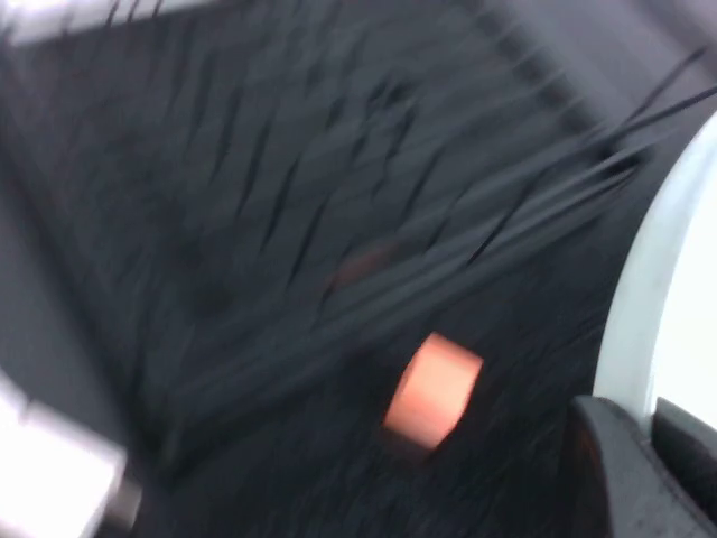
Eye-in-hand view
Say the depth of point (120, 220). 47.7 centimetres
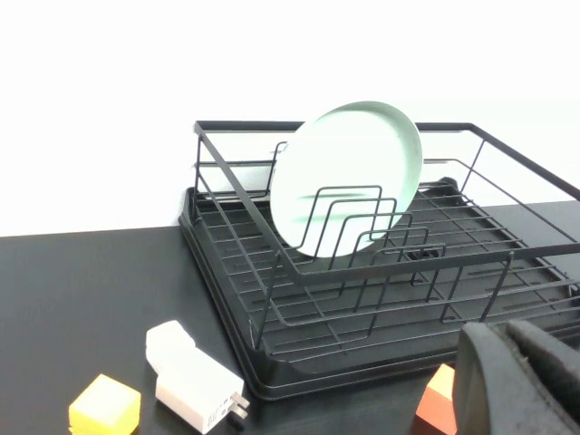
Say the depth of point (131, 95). 60.9 centimetres
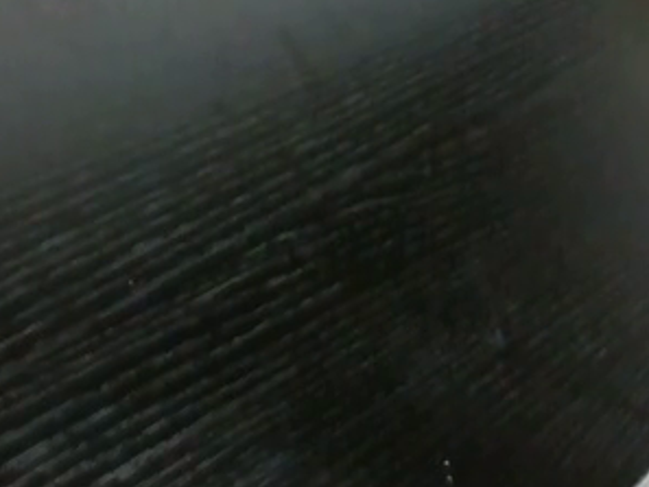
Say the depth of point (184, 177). 38.2 centimetres
